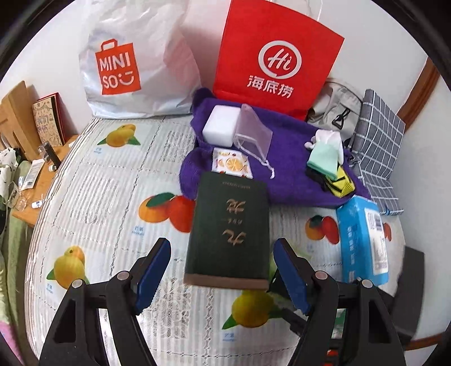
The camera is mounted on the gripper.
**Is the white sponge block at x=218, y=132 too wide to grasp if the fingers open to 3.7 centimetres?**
yes

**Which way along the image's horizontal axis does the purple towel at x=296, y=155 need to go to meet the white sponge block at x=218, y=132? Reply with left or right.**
left

